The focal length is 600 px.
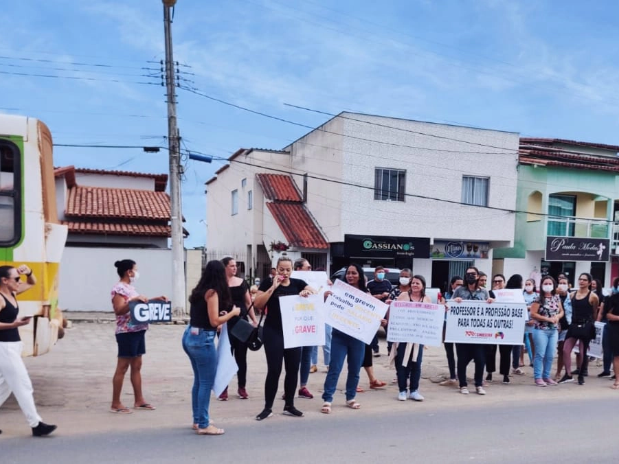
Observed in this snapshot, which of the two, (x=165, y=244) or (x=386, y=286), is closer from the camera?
(x=386, y=286)

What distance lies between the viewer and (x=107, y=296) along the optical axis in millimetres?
19043

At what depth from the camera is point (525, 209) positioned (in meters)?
25.4

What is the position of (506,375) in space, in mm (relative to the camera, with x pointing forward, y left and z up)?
(9339, -3108, -2270)

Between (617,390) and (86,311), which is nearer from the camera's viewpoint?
(617,390)

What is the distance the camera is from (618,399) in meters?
8.19

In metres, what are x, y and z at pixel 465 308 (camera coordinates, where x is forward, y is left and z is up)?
(8.64, -2.26, -1.11)

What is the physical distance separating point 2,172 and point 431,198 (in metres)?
18.0

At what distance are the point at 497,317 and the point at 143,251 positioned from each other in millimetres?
13427

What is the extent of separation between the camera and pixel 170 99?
63.2 feet

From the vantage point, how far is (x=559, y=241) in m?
24.9

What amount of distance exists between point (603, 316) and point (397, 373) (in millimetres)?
3641

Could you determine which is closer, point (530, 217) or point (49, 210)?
point (49, 210)

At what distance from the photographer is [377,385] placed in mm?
8797

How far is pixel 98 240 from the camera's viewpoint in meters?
21.1

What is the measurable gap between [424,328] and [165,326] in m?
10.7

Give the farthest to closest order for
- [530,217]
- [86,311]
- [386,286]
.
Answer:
[530,217] > [86,311] > [386,286]

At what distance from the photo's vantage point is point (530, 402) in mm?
7939

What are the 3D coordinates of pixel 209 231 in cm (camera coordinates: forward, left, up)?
(3697, 599, 2)

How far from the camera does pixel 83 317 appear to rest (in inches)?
688

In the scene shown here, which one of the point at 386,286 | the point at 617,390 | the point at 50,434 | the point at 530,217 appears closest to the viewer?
the point at 50,434

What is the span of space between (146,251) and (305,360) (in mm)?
12847

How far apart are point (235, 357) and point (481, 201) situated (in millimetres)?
17908
